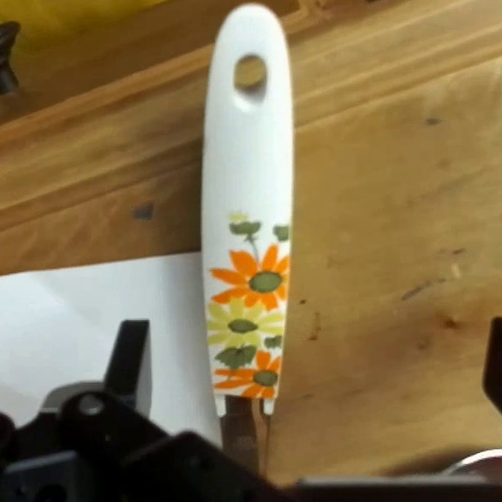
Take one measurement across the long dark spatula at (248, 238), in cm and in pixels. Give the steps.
True span ≈ 2.1 cm
Endpoints: (201, 238), (291, 239)
Span in pixels = √((291 − 201)² + (239 − 238)²) = 90 px
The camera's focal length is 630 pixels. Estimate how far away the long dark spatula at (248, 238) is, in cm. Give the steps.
Depth = focal length × true span ÷ span in pixels = 630 × 2.1 ÷ 90 = 14.7 cm
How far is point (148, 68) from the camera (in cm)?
19.7
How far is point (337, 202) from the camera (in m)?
0.162
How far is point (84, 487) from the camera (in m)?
0.116
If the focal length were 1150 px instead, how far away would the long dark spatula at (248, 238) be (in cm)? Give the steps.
Depth = focal length × true span ÷ span in pixels = 1150 × 2.1 ÷ 90 = 26.8 cm
